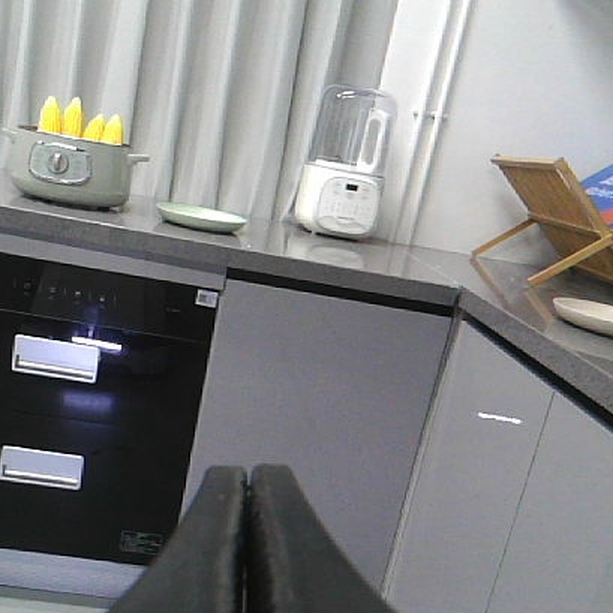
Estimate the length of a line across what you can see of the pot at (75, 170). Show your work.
Actual size ≈ 23.8 cm
Edge pixels: (10, 157), (129, 181)
Apparent size = √((129 − 10)² + (181 − 157)²) = 121 px
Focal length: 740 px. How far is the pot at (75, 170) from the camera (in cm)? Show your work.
Depth = focal length × actual size ÷ apparent size = 740 × 23.8 ÷ 121 = 145.6 cm
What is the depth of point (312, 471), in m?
1.551
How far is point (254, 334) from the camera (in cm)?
146.1
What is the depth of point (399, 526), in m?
1.594
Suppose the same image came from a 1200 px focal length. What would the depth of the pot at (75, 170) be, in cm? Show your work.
Depth = focal length × actual size ÷ apparent size = 1200 × 23.8 ÷ 121 = 236.0 cm
